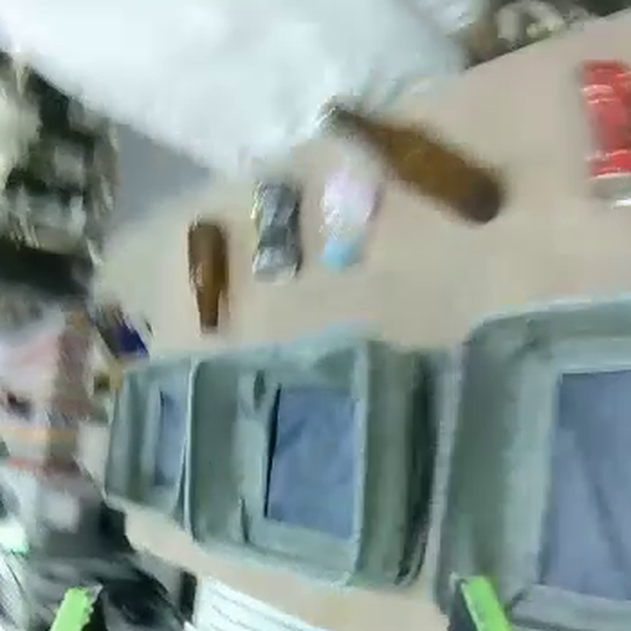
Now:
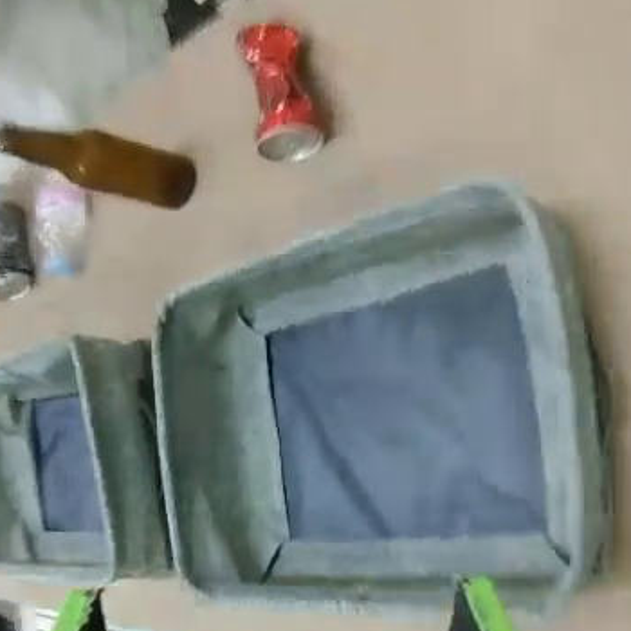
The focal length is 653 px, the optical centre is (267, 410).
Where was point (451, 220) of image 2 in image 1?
out of view
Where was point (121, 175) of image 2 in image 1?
[433, 186]
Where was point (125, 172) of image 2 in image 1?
[438, 183]
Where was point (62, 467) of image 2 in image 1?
[299, 460]
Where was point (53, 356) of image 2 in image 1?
[330, 349]
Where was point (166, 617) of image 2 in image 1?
[377, 630]
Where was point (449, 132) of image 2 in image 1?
out of view
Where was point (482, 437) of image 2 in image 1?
out of view
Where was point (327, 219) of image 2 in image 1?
out of view
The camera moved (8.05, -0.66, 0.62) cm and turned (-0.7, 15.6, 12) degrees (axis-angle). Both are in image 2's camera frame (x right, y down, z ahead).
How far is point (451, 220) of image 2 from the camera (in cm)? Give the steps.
Same point in image 1: out of view, so can't triangulate
Depth: about 34.5 cm
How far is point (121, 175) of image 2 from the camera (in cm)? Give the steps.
Same point in image 1: (433, 186)
Lens distortion: too large to triangulate
Depth: about 53.2 cm
